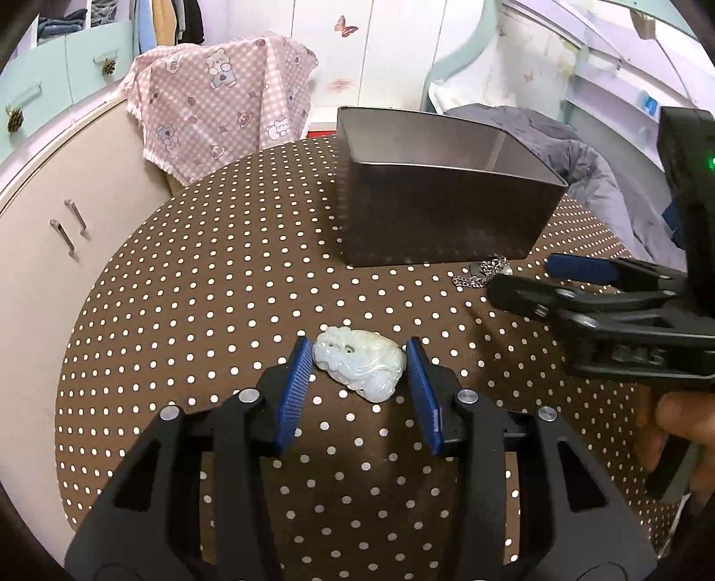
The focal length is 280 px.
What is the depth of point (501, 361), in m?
0.130
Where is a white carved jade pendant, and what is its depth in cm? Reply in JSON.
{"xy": [358, 364], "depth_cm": 11.6}
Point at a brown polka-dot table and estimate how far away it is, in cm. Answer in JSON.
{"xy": [201, 291], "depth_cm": 14.2}
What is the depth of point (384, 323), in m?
0.141
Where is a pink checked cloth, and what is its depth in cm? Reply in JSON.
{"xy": [219, 112], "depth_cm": 64.9}
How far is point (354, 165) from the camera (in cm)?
11.4
